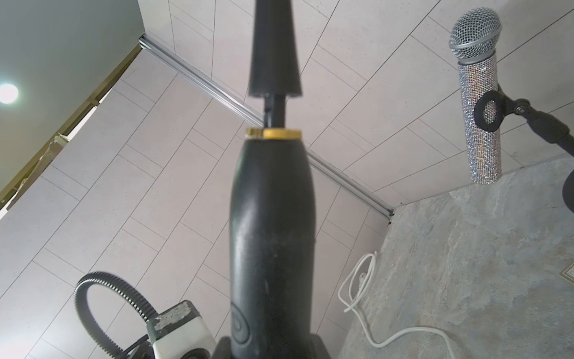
Seen from the camera, the point at x=151, y=62 lies at a depth of 0.870 m.
The point at x=571, y=180 has a depth from the camera of 0.445 m.
The camera is separated from the point at x=318, y=55 by 0.601 m.
The depth of the point at x=235, y=300 is 0.073 m.
Seen from the camera, the point at x=62, y=179 lies at a depth of 0.724 m.
The Euclidean distance from the point at x=62, y=179 to the point at x=218, y=231 measures 0.455 m.
The camera is separated from the point at x=76, y=349 by 0.635 m.
The point at x=218, y=231 appears at a camera distance of 0.790 m.
